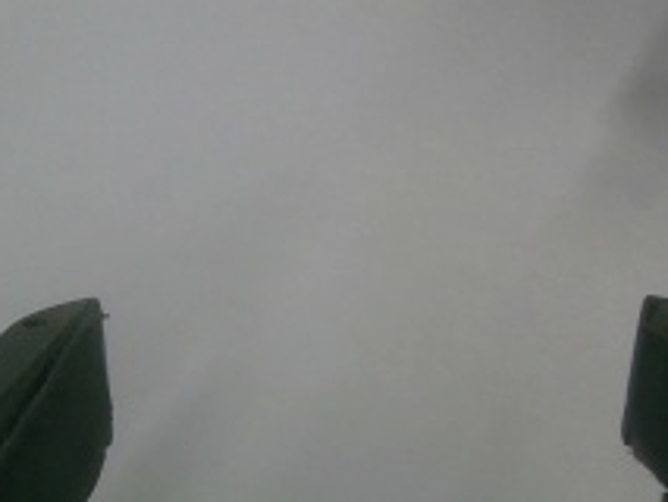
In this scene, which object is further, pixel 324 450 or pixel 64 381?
pixel 324 450

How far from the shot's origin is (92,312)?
92mm

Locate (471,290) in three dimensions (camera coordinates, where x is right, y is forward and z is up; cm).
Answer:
(4.2, 20.9, -1.2)

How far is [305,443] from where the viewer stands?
6.70 inches

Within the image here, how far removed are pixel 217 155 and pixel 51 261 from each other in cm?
5.7

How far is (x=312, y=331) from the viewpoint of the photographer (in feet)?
0.606

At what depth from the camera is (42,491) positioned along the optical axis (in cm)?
7.3

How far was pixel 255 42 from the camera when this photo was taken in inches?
8.71

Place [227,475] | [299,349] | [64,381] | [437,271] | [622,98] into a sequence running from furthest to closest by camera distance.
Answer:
[622,98], [437,271], [299,349], [227,475], [64,381]

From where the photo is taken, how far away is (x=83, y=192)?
178 mm

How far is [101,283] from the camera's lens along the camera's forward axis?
0.169 m

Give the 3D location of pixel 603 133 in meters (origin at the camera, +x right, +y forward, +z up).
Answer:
(0.100, 0.261, 0.043)

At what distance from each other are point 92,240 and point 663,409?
0.451ft

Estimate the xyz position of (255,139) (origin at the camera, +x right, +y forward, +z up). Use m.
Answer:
(-0.024, 0.205, 0.033)

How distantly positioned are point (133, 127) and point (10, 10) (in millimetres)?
50

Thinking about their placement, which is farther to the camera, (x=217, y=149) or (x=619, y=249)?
(x=619, y=249)

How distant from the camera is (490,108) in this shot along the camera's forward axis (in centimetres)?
24.6

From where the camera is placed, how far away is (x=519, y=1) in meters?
0.277

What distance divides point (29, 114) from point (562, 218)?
0.560 feet

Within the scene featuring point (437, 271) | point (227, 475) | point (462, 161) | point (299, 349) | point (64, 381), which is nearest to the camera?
point (64, 381)

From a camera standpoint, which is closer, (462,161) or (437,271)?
(437,271)

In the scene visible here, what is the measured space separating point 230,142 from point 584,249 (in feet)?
0.403
